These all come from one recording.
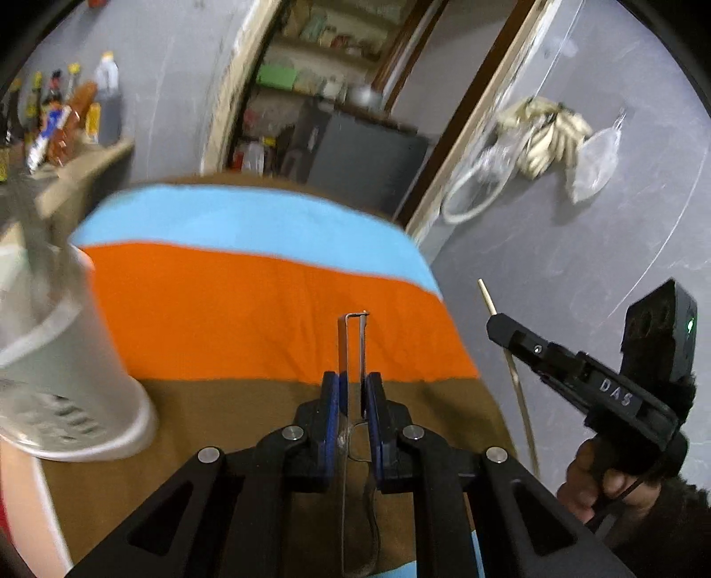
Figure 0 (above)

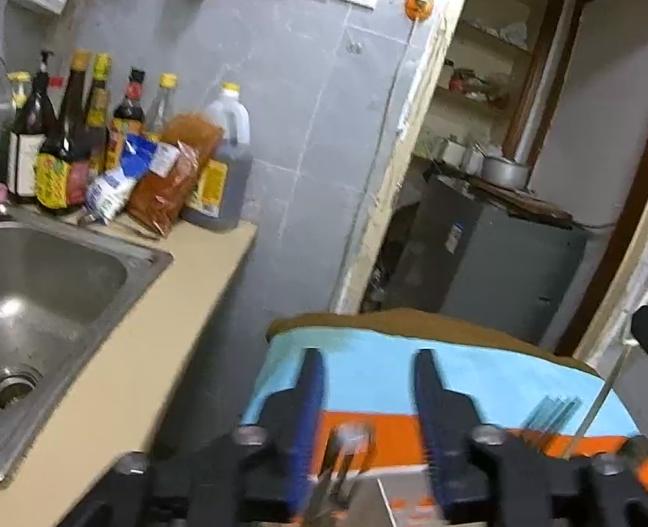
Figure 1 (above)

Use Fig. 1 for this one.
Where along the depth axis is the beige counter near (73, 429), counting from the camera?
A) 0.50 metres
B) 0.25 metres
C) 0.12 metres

B)

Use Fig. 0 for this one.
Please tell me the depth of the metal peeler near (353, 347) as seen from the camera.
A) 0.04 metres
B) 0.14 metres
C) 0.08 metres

B)

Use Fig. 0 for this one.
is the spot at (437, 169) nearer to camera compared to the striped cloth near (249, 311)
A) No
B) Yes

A)

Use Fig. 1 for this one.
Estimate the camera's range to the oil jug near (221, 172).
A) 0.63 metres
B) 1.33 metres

A)

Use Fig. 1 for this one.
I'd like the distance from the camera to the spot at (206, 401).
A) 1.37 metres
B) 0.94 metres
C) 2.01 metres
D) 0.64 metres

B)

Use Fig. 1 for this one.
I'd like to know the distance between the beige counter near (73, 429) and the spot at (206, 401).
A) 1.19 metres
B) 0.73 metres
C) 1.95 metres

B)

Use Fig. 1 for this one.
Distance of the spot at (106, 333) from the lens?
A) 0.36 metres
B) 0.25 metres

A)

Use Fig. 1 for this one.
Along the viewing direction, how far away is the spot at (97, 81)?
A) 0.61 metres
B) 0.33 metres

A)

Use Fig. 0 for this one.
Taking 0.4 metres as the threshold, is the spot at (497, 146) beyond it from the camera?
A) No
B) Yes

B)

